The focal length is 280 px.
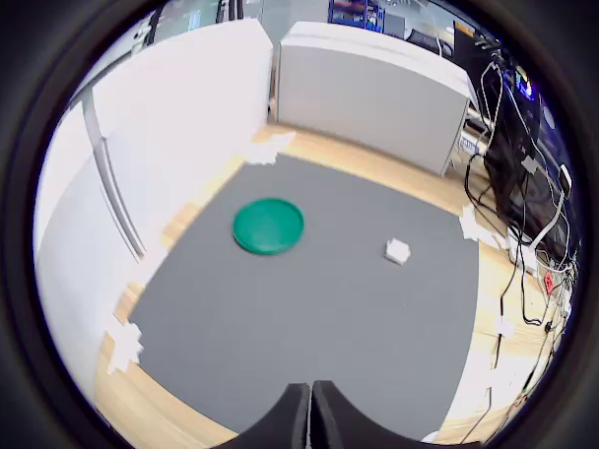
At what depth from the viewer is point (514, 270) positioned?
0.278 meters

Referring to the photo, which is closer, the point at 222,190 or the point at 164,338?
the point at 164,338

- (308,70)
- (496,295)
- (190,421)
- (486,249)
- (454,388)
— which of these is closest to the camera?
(190,421)

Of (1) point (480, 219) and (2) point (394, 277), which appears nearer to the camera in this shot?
(2) point (394, 277)

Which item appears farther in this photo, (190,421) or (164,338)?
(164,338)

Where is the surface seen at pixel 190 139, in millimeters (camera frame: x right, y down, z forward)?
(-143, -113, 319)

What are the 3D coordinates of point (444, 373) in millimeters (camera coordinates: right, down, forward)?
(161, 165, 219)

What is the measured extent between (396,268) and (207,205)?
0.258 m

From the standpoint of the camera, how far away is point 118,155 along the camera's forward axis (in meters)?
0.198

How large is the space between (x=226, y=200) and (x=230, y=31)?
276mm

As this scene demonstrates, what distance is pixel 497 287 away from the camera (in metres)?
0.290

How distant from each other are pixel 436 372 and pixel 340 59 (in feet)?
1.524

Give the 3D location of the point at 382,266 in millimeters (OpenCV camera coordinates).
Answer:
(96, 48, 313)

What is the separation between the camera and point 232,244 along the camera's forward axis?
12.74 inches

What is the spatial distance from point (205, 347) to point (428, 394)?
0.794 ft

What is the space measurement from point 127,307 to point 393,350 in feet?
1.017

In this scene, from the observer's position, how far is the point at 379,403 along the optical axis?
205mm

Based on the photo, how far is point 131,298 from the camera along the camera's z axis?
0.262 m

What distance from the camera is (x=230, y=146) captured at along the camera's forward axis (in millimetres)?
424

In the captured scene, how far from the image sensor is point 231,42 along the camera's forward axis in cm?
28.6

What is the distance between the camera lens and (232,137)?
421mm

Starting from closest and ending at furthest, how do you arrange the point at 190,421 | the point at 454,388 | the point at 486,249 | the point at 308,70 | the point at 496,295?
the point at 190,421 → the point at 454,388 → the point at 496,295 → the point at 486,249 → the point at 308,70

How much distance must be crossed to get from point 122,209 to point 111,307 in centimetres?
12.7
